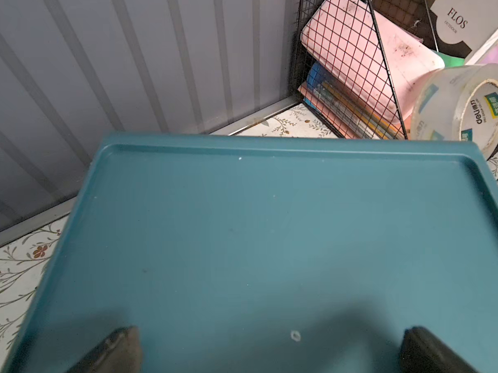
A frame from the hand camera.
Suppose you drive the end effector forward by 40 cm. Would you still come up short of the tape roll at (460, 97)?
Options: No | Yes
No
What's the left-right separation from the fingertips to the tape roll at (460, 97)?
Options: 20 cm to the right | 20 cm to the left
20 cm to the right
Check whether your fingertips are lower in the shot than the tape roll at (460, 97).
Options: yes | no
yes
